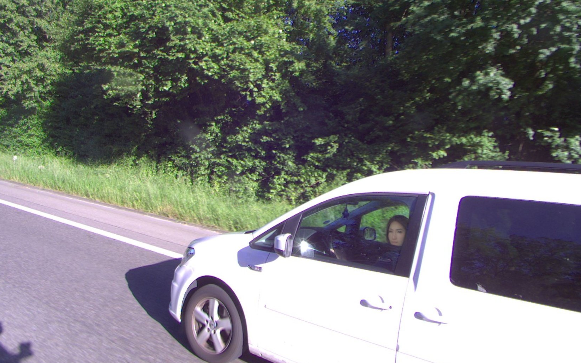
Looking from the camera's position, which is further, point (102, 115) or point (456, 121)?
point (102, 115)

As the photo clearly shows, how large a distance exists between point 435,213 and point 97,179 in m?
15.5

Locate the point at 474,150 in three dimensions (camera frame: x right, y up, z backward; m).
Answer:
(5.39, 0.88, -10.48)

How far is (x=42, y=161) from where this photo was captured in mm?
20324

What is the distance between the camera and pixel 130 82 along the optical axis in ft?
42.2

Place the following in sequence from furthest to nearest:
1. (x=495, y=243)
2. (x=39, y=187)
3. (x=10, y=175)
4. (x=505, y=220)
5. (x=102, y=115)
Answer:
(x=102, y=115) > (x=10, y=175) > (x=39, y=187) > (x=495, y=243) > (x=505, y=220)

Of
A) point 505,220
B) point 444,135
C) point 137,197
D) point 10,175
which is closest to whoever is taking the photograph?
point 505,220

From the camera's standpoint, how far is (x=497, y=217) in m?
2.13

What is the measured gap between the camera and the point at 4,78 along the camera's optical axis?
2146 centimetres

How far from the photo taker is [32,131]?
22854 millimetres

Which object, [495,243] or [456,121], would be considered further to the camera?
[456,121]

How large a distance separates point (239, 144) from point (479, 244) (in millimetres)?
12384

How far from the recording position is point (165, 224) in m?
9.83

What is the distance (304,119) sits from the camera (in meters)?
13.5

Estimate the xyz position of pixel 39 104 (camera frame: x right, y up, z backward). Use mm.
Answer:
(-16833, 4957, -22712)

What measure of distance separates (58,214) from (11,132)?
2060 cm

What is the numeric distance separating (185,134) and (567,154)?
1369 centimetres

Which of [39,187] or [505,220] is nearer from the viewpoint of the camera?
[505,220]

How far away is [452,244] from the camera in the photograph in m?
2.26

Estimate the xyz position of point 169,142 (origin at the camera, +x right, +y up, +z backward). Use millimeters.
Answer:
(-5763, 1800, -16343)

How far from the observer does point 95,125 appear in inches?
777

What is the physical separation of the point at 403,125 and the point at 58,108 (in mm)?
21599

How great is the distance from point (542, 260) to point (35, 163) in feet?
75.2
